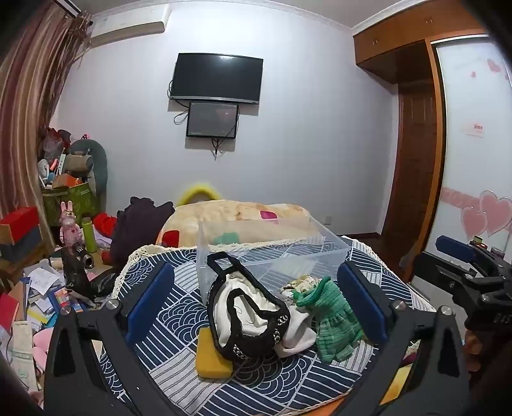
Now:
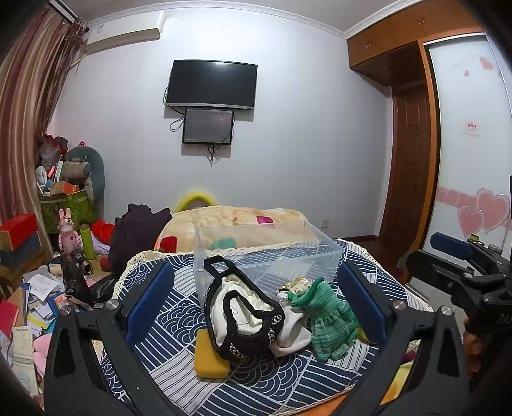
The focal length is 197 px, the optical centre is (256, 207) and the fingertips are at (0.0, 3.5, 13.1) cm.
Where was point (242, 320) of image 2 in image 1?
[247, 319]
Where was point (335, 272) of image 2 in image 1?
[336, 271]
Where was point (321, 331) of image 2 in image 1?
[326, 332]
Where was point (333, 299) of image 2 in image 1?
[340, 299]
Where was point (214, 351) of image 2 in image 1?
[217, 352]
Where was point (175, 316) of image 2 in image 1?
[176, 313]
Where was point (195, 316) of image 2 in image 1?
[197, 314]
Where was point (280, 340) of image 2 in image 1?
[285, 341]
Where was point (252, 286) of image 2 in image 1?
[256, 284]
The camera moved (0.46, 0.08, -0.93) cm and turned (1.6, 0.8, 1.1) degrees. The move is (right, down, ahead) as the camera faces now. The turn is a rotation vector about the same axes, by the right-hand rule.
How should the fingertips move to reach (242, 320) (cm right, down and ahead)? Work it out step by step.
Same point in image 1: (247, 319)
Lens distortion: too large to triangulate
Depth by eye ≈ 19.0 cm
Right of the camera ≈ -1.5 cm
Down from the camera ≈ 12.4 cm
Offset = (right, down, depth) - fingertips = (-1.5, 12.4, 19.0) - (0.0, 3.5, 13.1) = (-1.5, 8.9, 5.9) cm
Between the fingers? no
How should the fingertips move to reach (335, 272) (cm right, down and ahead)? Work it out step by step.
Same point in image 1: (336, 271)
Lens distortion: too large to triangulate
Depth by eye ≈ 33.5 cm
Right of the camera ≈ 14.8 cm
Down from the camera ≈ 12.3 cm
Offset = (right, down, depth) - fingertips = (14.8, 12.3, 33.5) - (0.0, 3.5, 13.1) = (14.8, 8.8, 20.4) cm
Between the fingers? no
